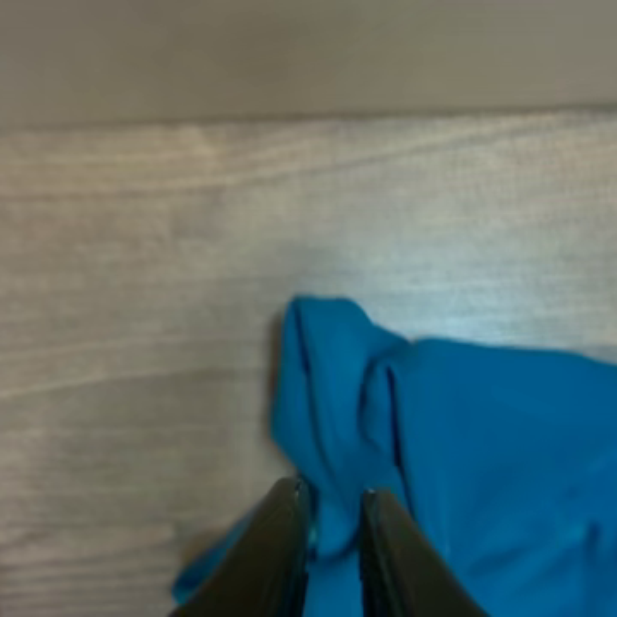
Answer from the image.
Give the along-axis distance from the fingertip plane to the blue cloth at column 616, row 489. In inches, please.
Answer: Estimated 7.0 inches.
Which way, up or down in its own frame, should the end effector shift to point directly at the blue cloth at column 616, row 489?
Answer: Move down.
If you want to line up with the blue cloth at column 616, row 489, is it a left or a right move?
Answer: Going by the photo, right.
